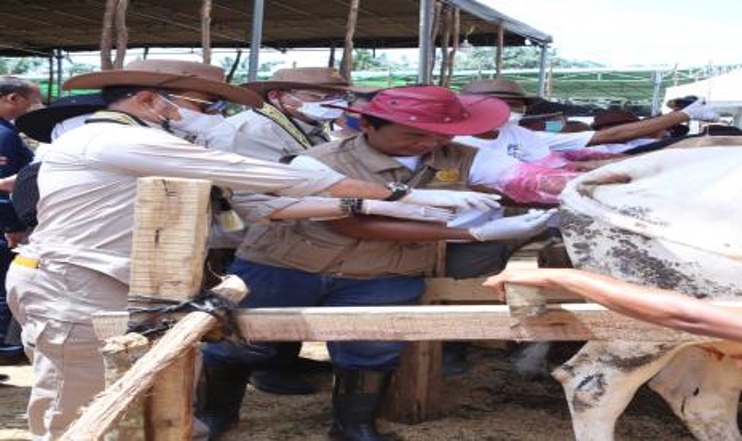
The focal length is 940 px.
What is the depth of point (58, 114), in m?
3.232
